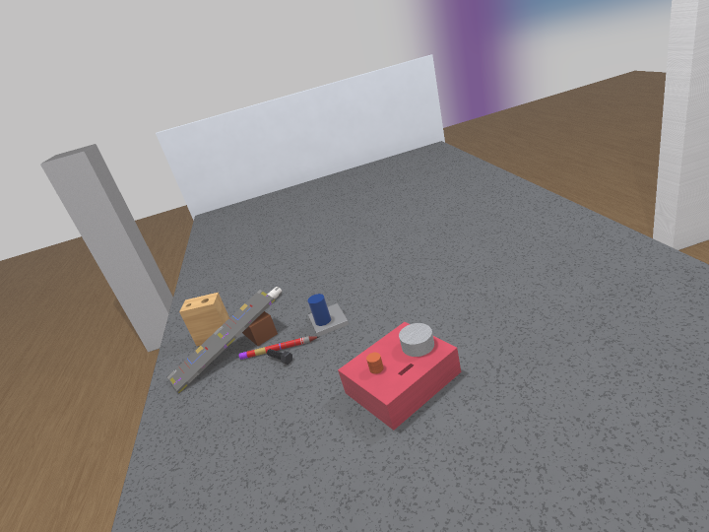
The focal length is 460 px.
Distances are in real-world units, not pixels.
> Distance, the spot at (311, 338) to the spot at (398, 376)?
Approx. 23 centimeters
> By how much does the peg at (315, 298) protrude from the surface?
Approx. 5 centimeters
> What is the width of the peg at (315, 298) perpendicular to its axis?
Approx. 3 centimeters
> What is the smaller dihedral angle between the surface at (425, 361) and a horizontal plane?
Approx. 1°
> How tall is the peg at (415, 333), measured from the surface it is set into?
Approx. 2 centimeters
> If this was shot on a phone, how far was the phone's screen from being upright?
Approx. 28°
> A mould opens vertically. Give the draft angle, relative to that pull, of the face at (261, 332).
Approx. 0°
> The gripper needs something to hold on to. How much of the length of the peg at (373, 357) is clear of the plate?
Approx. 2 centimeters
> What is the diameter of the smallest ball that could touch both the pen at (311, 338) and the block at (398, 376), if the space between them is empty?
Approx. 14 centimeters
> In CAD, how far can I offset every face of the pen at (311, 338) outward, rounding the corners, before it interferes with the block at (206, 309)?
Approx. 7 centimeters
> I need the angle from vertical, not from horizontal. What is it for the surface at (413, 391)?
Approx. 1°
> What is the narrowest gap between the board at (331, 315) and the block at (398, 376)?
Approx. 13 centimeters
